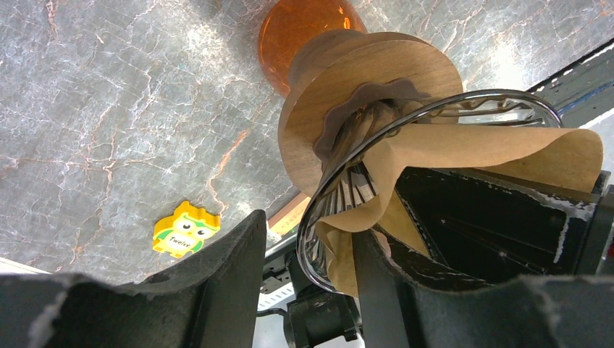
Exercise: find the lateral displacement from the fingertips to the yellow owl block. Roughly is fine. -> 130 mm to the left or so.
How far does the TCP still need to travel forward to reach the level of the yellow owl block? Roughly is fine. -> 95 mm.
